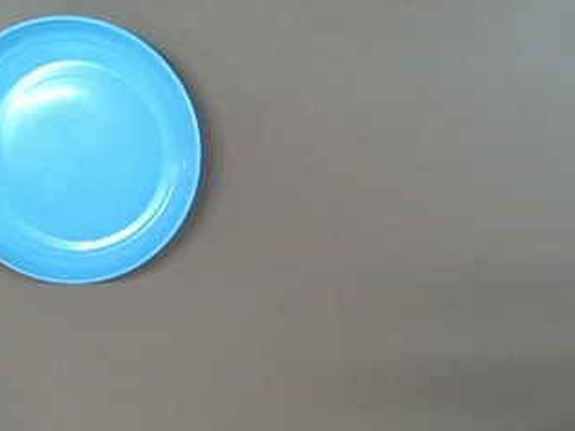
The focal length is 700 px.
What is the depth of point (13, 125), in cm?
54.3
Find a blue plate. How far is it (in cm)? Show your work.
Pixel: (68, 149)
Opposite edges: (68, 17), (68, 283)
Size in pixels = 283 - 17 = 266 px
Physical size ≈ 20.1 cm
Distance from the camera = focal length · physical size / size in pixels = 700 · 20.1 / 266 = 52.9 cm
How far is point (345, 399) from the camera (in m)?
0.580
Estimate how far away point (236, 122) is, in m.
0.541
